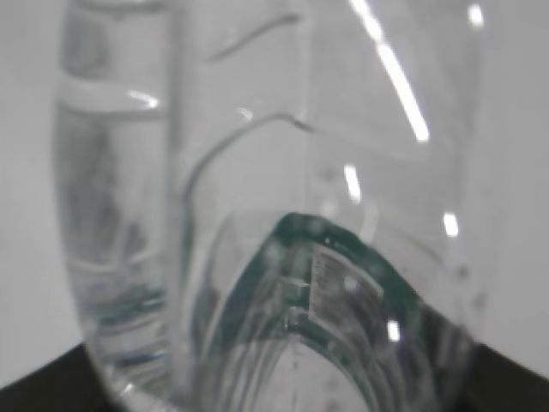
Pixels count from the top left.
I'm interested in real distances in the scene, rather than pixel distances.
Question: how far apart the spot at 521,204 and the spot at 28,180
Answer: about 33.7 cm

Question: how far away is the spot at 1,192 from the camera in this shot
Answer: about 26.5 cm

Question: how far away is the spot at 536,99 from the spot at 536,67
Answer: about 2.1 cm

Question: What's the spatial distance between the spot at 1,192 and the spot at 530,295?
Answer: about 35.6 cm

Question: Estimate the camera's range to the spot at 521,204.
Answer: about 29.6 cm

